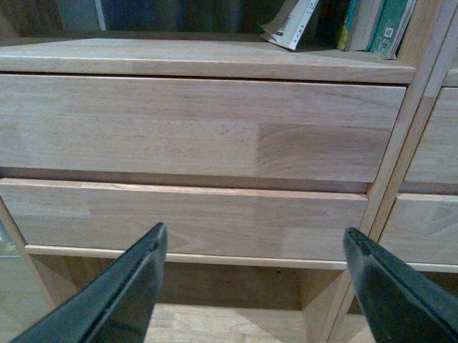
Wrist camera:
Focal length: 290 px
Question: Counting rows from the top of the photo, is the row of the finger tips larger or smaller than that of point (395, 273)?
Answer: The row number is smaller for the finger tips.

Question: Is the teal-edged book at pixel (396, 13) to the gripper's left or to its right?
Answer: Should be right.

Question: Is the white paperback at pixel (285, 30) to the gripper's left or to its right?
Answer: Should be right.

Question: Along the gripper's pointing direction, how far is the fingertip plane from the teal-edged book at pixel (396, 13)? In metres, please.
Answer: Estimated 0.310 m.

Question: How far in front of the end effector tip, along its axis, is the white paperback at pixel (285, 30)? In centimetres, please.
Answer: Something like 39.1 cm.

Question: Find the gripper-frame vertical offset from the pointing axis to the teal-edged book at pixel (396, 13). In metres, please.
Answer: It's 0.068 m up in the gripper's frame.

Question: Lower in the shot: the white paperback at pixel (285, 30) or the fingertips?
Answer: The fingertips are lower in the shot.

